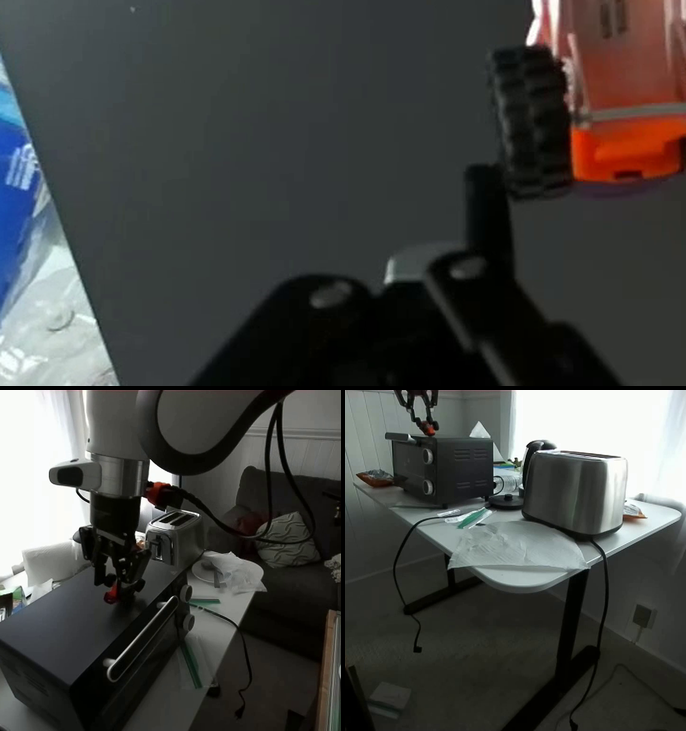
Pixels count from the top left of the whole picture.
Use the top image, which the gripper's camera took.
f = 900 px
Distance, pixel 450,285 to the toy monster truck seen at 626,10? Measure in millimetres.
The real-world distance between pixel 450,285 and the toy monster truck seen at 626,10 is approximately 60 millimetres.

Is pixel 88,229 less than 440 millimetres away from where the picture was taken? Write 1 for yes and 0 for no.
1

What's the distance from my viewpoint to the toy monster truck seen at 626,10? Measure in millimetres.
From the viewpoint of this photo, the toy monster truck seen at 626,10 is 147 millimetres away.

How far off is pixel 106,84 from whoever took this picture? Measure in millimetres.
The camera is separated from pixel 106,84 by 227 millimetres.

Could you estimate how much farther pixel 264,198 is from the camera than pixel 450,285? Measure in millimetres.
Subtracting the depth of pixel 450,285 from that of pixel 264,198 gives 113 millimetres.

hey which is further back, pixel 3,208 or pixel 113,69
Of the two, pixel 3,208 and pixel 113,69, the farther is pixel 3,208.

